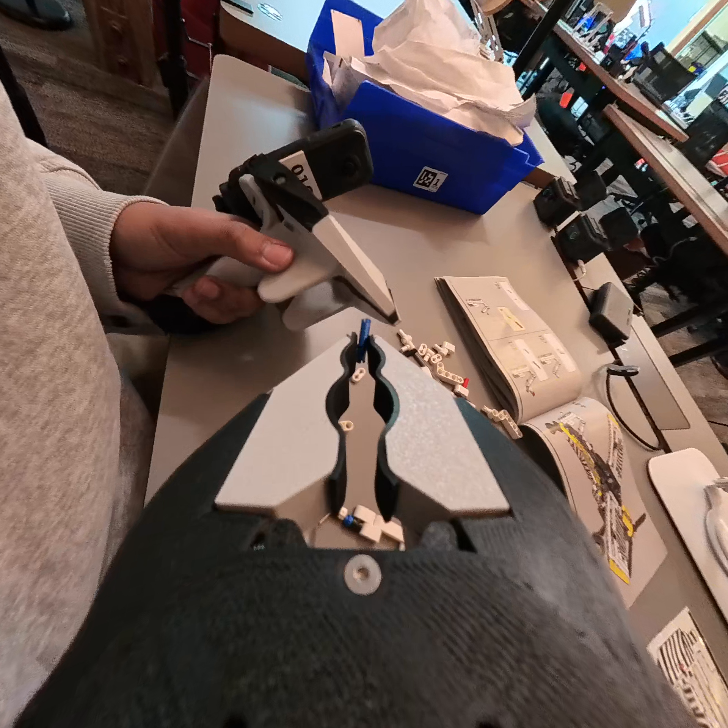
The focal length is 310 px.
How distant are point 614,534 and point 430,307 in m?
0.29

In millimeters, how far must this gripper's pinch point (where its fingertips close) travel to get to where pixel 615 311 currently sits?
531

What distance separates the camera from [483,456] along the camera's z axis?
0.07 meters

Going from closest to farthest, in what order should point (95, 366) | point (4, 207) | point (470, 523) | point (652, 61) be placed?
point (470, 523) → point (4, 207) → point (95, 366) → point (652, 61)

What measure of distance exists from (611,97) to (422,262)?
2426 millimetres

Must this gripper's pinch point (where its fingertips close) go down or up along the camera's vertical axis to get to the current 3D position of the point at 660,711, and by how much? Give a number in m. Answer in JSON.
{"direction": "down", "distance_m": 0.060}

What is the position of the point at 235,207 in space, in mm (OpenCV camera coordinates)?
(-97, -118, 230)

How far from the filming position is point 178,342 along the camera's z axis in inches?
8.64

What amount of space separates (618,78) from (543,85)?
1148 mm

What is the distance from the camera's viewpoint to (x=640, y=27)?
4.04m

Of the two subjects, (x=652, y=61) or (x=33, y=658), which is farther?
(x=652, y=61)

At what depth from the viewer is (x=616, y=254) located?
212.7 cm

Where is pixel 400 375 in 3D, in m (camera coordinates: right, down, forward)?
(0.013, 0.004, 0.104)

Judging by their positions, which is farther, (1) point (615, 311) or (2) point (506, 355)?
(1) point (615, 311)

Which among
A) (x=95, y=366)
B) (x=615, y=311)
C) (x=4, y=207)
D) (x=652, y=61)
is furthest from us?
(x=652, y=61)

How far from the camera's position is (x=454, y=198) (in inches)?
17.96

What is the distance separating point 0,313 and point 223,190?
0.548 feet

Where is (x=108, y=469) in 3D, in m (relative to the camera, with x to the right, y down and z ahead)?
(-0.139, 0.057, 0.166)

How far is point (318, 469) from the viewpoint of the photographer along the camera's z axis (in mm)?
71

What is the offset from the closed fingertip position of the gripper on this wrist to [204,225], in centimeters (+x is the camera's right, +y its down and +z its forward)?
(-9.1, -6.5, 2.2)

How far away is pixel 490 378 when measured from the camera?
0.33 metres

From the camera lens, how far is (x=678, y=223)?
1402 millimetres

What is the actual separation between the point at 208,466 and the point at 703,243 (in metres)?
2.01

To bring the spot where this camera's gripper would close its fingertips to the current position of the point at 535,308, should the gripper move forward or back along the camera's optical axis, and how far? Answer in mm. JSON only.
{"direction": "forward", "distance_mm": 286}

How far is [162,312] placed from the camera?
0.21 metres

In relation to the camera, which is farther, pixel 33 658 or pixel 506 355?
pixel 506 355

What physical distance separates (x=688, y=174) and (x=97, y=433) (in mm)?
2567
